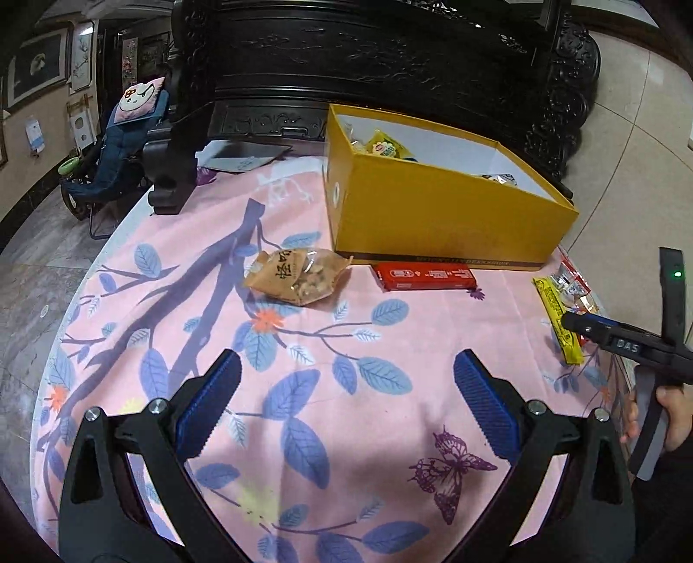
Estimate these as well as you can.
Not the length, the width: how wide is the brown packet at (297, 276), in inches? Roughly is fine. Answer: 2 in.
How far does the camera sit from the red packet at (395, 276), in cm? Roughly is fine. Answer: 26 cm.
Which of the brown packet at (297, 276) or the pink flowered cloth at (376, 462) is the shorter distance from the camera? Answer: The pink flowered cloth.
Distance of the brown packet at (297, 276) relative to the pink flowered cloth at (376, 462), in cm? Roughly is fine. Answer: 16 cm.
